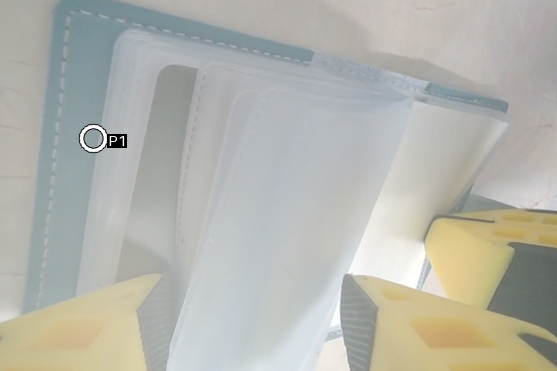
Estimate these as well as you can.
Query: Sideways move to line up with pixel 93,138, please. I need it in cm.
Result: 4 to the left
